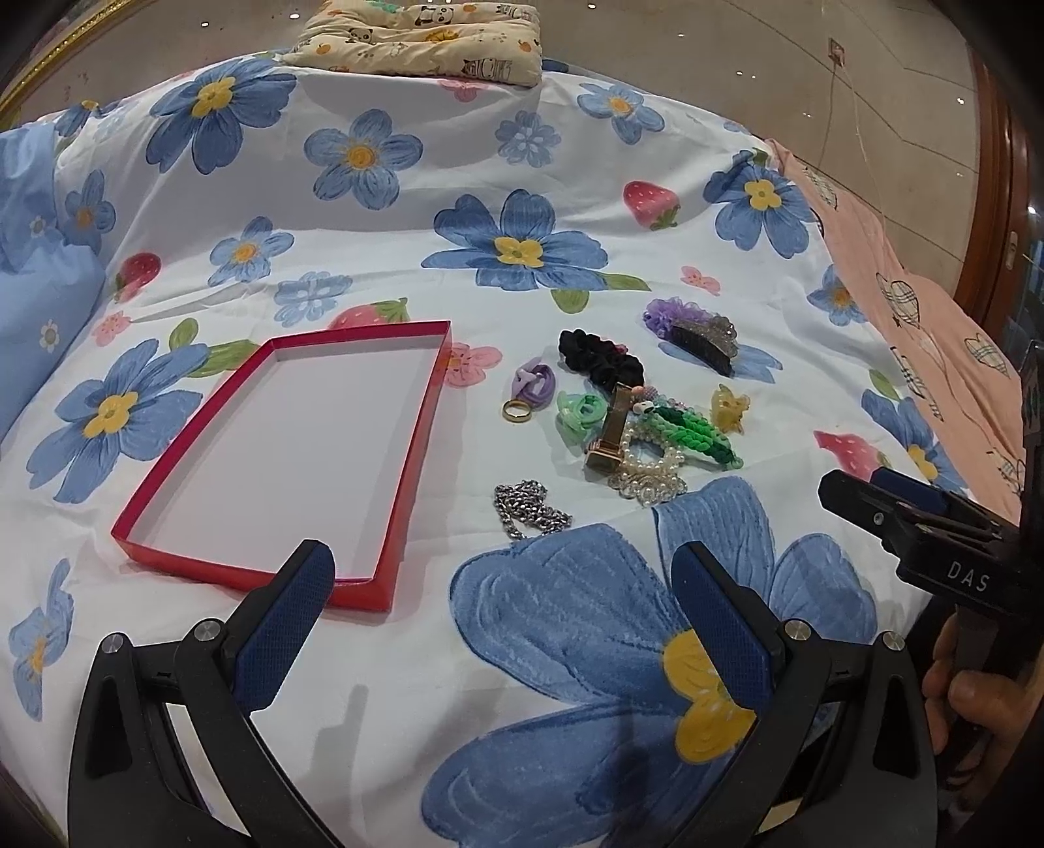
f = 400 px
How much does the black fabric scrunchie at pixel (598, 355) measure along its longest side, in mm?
86 millimetres
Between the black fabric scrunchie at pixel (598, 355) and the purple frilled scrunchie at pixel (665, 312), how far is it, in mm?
162 millimetres
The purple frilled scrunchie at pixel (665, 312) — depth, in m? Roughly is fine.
0.44 metres
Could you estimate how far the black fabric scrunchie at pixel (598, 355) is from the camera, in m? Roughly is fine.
0.35 metres
